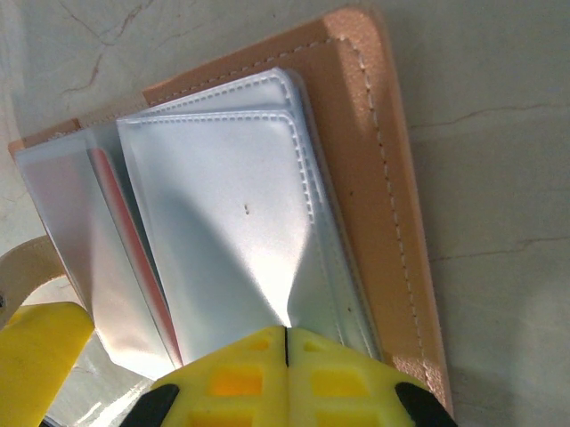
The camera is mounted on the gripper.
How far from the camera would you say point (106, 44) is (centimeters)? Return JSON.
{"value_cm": 9.5}
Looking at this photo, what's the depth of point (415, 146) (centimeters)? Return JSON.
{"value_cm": 6.3}
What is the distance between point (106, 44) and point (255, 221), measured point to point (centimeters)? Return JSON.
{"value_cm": 6.6}
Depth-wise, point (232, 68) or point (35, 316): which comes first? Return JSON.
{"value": "point (232, 68)"}
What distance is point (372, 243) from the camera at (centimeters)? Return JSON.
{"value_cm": 6.9}
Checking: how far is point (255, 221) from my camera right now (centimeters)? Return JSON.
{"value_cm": 7.8}
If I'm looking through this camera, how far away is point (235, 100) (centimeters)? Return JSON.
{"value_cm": 7.0}
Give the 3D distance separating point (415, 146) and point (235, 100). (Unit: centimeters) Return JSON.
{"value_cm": 3.6}
